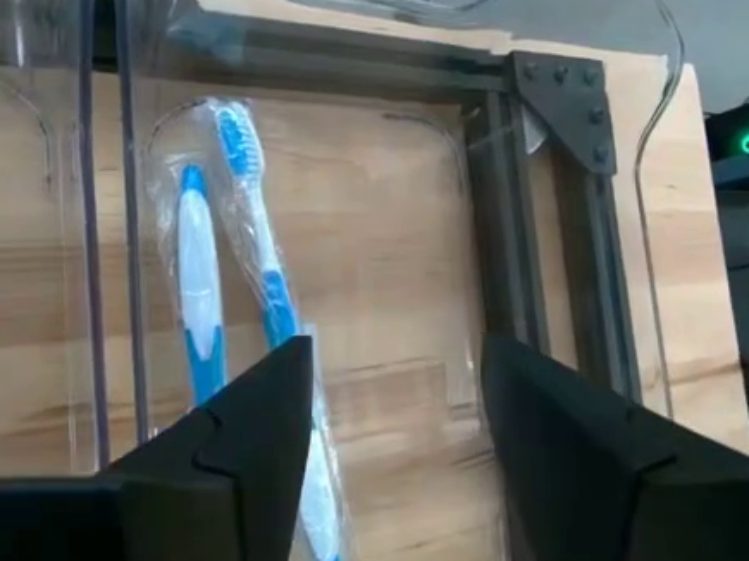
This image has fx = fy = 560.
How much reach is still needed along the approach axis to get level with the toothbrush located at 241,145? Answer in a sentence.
Depth-wise, along the approach, the toothbrush located at 241,145 lies in front of the fingers by 11.4 cm.
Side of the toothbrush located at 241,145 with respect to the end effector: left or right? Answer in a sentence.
To grasp the toothbrush located at 241,145, the jaws have to slide left.
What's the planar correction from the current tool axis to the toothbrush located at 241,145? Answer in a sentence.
To center the toothbrush located at 241,145 on the tool axis, the gripper moves 5.3 cm left and 2.2 cm up.
